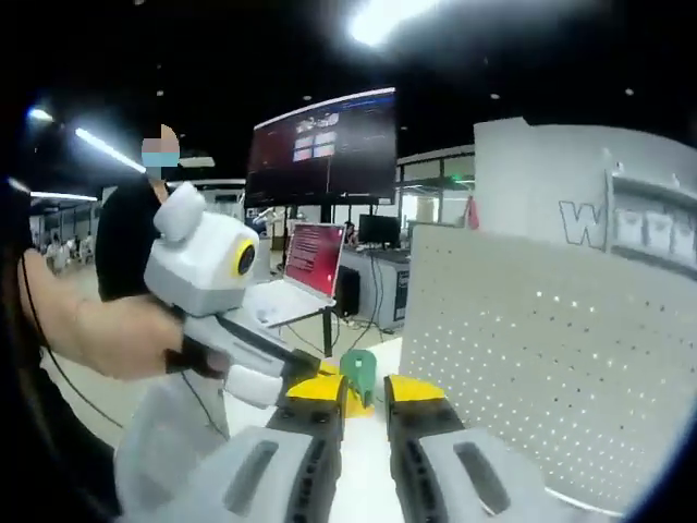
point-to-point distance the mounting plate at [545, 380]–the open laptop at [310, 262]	0.76 metres
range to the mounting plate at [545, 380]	0.20 metres
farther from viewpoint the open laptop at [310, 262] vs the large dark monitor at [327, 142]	The open laptop
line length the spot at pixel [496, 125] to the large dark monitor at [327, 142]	2.79 metres
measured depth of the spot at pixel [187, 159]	3.44 metres
